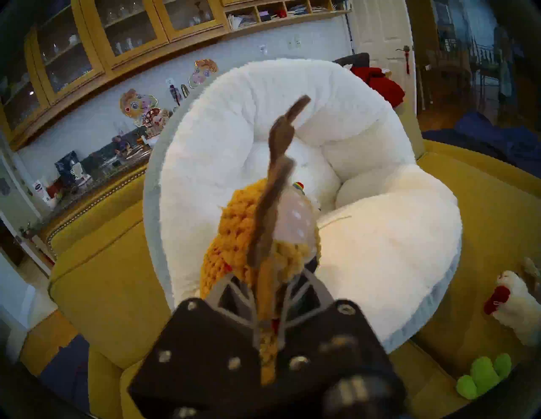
Q1. How far apart are the spot at pixel (334, 297) and the spot at pixel (432, 240) in real space, point to point? Answer in cm. Just the number.
A1. 14

Q2. Who's closer to the camera, the spot at pixel (161, 195) or the spot at pixel (448, 221)?
A2. spot at pixel (161, 195)

Q3. Say the depth of the spot at pixel (402, 302). Answer in cm. Just the number.
A3. 18

Q4. Which of the spot at pixel (432, 240) and the spot at pixel (240, 345) is at the front, depth-wise?
A4. spot at pixel (240, 345)

Q5. Tell me how far into the scene the spot at pixel (104, 123) sits, measured from the camera. Answer in cm. Just the number.
A5. 134

